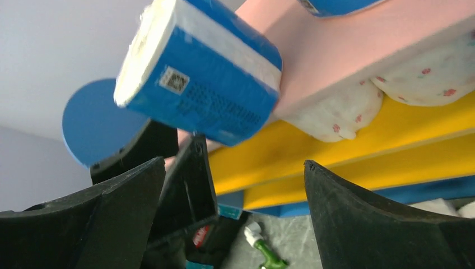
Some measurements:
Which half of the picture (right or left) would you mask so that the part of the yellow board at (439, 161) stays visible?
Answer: Left
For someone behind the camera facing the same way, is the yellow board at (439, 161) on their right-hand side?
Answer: Yes
